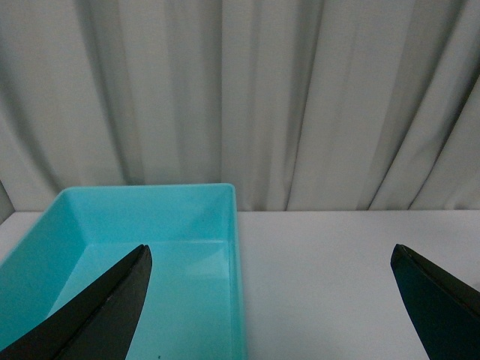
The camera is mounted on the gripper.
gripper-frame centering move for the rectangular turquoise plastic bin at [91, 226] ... 231 mm to the left, 209 mm down
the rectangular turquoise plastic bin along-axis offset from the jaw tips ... 278 mm
